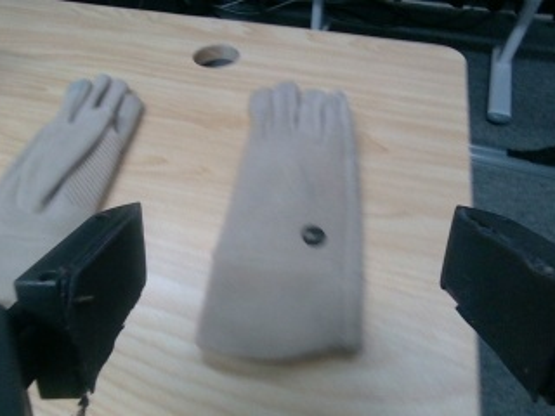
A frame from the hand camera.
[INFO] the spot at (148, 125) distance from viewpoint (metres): 0.32
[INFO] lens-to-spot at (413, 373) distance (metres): 0.19
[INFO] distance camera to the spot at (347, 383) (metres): 0.19
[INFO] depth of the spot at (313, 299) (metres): 0.21
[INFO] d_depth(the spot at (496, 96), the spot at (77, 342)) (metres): 1.25
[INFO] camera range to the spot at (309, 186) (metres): 0.25
